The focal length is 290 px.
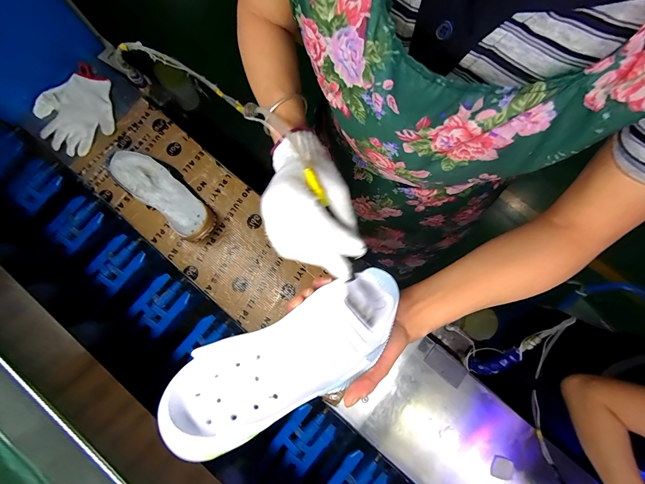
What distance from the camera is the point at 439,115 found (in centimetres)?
20.1

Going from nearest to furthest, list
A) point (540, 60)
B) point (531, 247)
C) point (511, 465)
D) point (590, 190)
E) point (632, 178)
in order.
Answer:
1. point (540, 60)
2. point (632, 178)
3. point (590, 190)
4. point (531, 247)
5. point (511, 465)

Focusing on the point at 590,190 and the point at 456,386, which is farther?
the point at 456,386

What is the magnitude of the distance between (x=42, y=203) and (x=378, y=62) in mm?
902

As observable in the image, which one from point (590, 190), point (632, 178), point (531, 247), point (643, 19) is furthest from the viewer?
point (531, 247)

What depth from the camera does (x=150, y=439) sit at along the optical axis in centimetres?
56.2

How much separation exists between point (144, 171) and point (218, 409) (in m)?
0.557

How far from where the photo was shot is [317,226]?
270 mm

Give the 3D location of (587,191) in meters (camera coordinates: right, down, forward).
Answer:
(0.250, -0.048, 0.278)

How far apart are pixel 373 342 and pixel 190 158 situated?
0.604m

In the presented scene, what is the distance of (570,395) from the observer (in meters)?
0.552

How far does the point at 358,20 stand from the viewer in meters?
0.198

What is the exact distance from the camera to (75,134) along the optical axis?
692mm

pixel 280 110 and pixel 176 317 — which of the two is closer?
pixel 280 110

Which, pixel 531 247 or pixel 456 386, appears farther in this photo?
pixel 456 386

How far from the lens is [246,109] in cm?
47.1

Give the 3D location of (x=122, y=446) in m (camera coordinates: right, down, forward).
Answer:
(-0.377, 0.385, 0.555)

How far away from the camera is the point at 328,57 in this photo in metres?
0.229

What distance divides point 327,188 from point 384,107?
90mm

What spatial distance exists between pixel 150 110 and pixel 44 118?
0.254m

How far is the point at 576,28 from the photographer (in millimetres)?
165

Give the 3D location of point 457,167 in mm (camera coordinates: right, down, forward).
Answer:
(116, -64, 253)

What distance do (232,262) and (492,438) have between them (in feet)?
2.149
